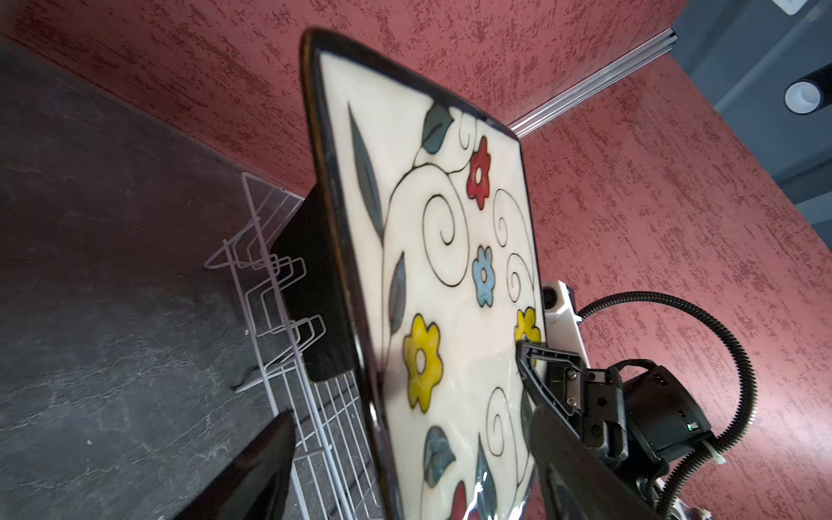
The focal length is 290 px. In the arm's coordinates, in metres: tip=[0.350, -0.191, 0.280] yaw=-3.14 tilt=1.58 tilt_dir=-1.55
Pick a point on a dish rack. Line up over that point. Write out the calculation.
Dish rack: pixel (333, 472)
Where the gripper would land: (399, 432)
Error right in the image ≈ 0.135 m (measured parallel to the ground, though from here the point appears left of the landing spot)
Error up in the image ≈ 0.103 m (measured parallel to the ground, though from here the point appears below the landing spot)
Image right, in the arm's axes = (cos(yaw), sin(yaw)) = (cos(-3.14), sin(-3.14)) = (-1.000, -0.002)
Image up, in the arm's axes = (-sin(yaw), cos(yaw)) = (0.002, -1.000)
Move = error right × image right + error up × image up = 0.135 × (-1.000, -0.002) + 0.103 × (0.002, -1.000) = (-0.135, -0.103) m
New position = tip + move = (0.350, -0.191) + (-0.135, -0.103) = (0.215, -0.294) m
Length of the move = √((-0.135)² + (-0.103)²) = 0.170 m
Already lined up (within 0.02 m)? 0.170 ≥ 0.02, so no
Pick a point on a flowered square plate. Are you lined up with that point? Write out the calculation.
Flowered square plate: pixel (420, 165)
Where the gripper would land: (399, 432)
Error right in the image ≈ -0.055 m (measured parallel to the ground, though from here the point appears right of the landing spot)
Error up in the image ≈ 0.064 m
Image right, in the arm's axes = (cos(yaw), sin(yaw)) = (cos(-3.14), sin(-3.14)) = (-1.000, -0.002)
Image up, in the arm's axes = (-sin(yaw), cos(yaw)) = (0.002, -1.000)
Move = error right × image right + error up × image up = -0.055 × (-1.000, -0.002) + 0.064 × (0.002, -1.000) = (0.055, -0.064) m
New position = tip + move = (0.350, -0.191) + (0.055, -0.064) = (0.405, -0.255) m
Length of the move = √(0.055² + (-0.064)²) = 0.084 m
Lined up (within 0.02 m)? 0.084 ≥ 0.02, so no
